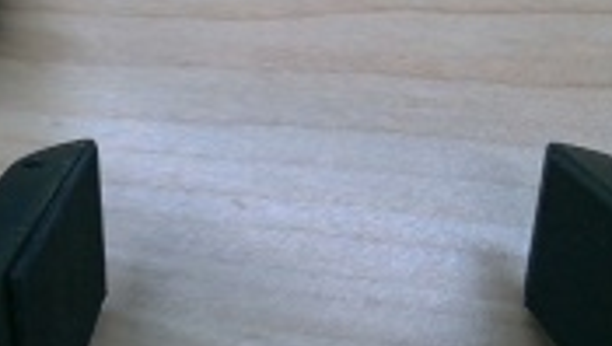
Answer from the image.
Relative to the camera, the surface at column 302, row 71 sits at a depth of 130 millimeters.
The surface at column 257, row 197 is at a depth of 119 millimeters.
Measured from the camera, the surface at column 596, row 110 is 129 millimeters away.
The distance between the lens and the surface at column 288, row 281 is 113 millimeters.
